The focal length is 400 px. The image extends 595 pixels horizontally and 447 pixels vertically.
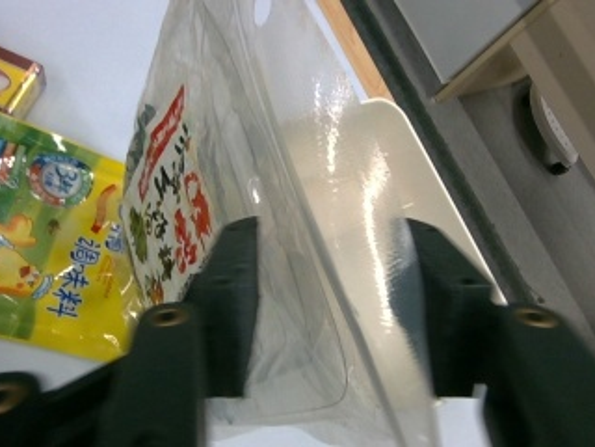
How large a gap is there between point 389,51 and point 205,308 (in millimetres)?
1657

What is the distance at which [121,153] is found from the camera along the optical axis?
1.097 ft

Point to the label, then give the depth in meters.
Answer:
(179, 196), 0.168 meters

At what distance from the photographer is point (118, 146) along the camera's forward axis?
0.34m

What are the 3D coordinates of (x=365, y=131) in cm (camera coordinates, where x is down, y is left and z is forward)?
(-2.3, -1.7, 9.9)

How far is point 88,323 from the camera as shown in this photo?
0.28 metres

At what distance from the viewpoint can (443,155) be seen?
4.800 ft

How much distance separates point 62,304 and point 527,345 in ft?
0.95

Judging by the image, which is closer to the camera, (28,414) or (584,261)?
(28,414)

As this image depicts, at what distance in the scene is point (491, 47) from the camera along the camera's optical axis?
52.15 inches

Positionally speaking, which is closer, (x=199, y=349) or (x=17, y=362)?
(x=199, y=349)

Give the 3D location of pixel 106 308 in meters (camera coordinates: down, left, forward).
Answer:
(0.060, 0.135, 0.283)

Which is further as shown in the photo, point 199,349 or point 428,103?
point 428,103

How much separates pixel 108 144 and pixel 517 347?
342mm

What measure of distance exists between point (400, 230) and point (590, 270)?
1.88 m

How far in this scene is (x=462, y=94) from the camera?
161.1 cm

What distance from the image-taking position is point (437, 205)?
35.6 centimetres

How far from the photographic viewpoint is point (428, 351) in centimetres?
8.3
